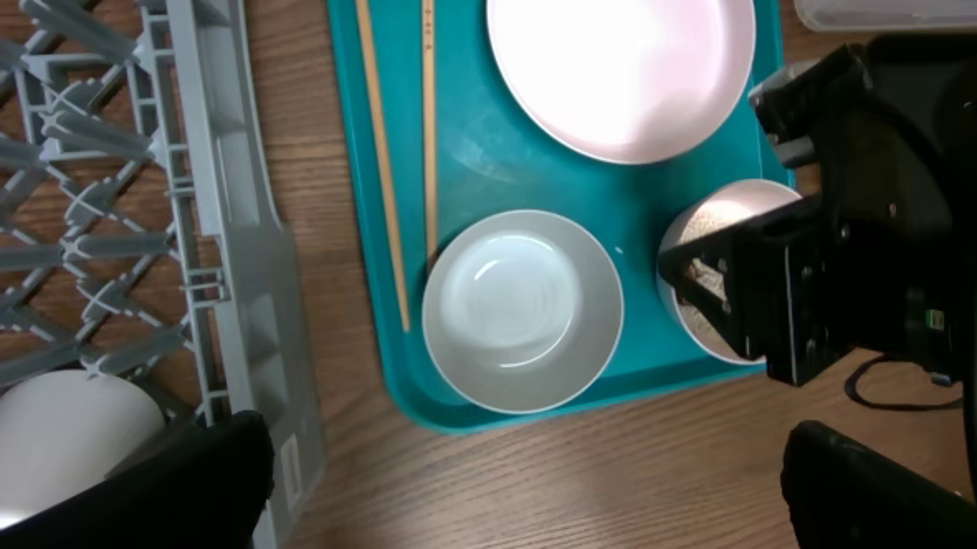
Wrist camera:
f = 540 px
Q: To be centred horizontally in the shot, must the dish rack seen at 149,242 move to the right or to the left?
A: right
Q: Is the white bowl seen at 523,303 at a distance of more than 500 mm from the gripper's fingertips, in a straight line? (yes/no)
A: no
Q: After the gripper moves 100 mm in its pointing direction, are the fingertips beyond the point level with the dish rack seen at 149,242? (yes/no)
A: no
